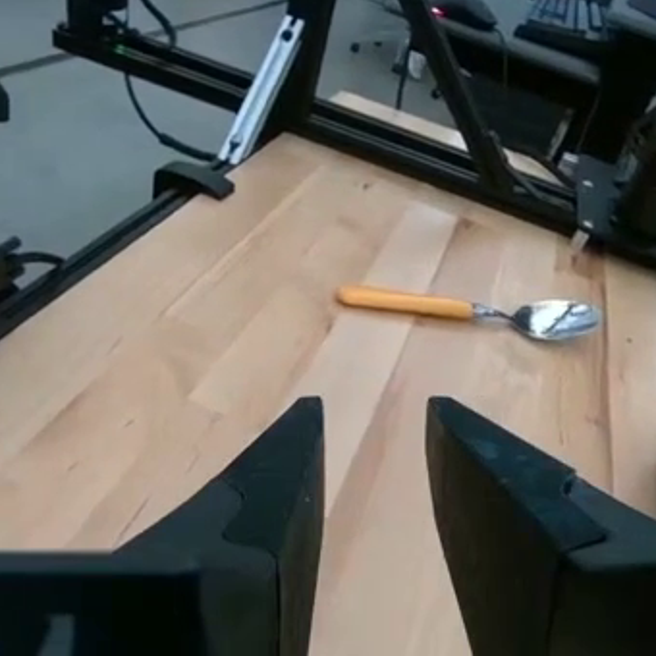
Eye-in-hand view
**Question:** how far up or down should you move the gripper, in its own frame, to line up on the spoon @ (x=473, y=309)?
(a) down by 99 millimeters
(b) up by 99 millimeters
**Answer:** (a) down by 99 millimeters

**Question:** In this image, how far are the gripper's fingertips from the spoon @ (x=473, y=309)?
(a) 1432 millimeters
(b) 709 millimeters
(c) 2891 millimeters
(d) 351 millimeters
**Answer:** (d) 351 millimeters

